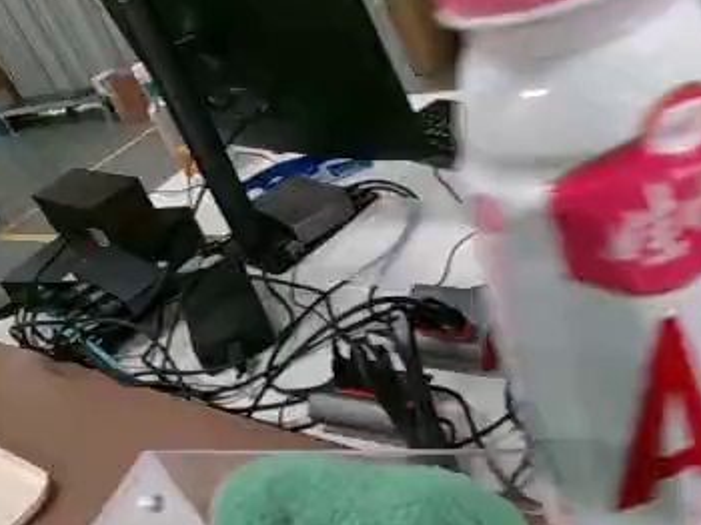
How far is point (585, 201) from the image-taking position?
12.2 cm

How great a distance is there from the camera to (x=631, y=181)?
0.120m

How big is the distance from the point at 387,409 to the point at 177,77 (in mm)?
515

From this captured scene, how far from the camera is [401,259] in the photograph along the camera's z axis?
84.0 centimetres

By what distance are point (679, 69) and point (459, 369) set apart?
1.775 feet

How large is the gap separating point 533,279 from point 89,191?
101.6 cm

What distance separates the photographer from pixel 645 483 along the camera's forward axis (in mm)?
147

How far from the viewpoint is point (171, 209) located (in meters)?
1.073

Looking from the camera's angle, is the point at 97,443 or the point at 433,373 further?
the point at 97,443

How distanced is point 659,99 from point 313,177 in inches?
39.89

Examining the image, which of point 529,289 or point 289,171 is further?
point 289,171

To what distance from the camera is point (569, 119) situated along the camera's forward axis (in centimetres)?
12.1

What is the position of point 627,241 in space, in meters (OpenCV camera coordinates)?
(0.044, -0.003, 0.122)

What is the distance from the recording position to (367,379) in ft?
1.923

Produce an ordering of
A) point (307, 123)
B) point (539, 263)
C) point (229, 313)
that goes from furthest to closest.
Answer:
1. point (307, 123)
2. point (229, 313)
3. point (539, 263)

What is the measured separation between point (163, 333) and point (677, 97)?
2.643 ft

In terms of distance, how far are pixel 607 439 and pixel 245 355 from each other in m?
0.661

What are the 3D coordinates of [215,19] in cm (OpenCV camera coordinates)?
(-14.5, -26.0, 86.8)

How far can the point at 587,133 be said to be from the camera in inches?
4.72

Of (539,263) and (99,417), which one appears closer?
(539,263)

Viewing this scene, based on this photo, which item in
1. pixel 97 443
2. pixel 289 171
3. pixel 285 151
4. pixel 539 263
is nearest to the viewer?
pixel 539 263

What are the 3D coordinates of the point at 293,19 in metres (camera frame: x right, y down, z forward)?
(-0.054, -0.233, 0.776)

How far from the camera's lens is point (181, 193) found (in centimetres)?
124.1
